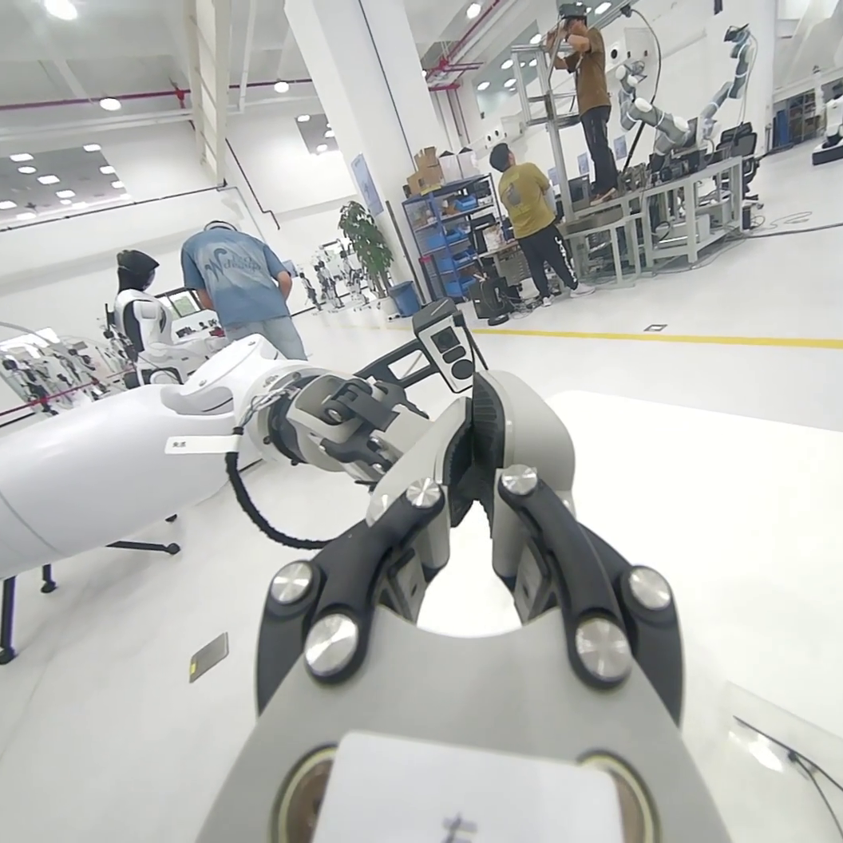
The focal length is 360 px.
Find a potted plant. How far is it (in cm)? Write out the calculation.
Position in the image: (356, 223)
Edge pixels: (346, 205), (389, 282)
Span in the image = √((389 − 346)² + (282 − 205)²) = 88 px
Physical span ≈ 122.1 cm
Depth = focal length × physical span / span in the image = 360 × 122.1 / 88 = 499.5 cm
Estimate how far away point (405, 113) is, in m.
4.370
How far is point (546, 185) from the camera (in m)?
3.275
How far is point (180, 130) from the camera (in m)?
5.836
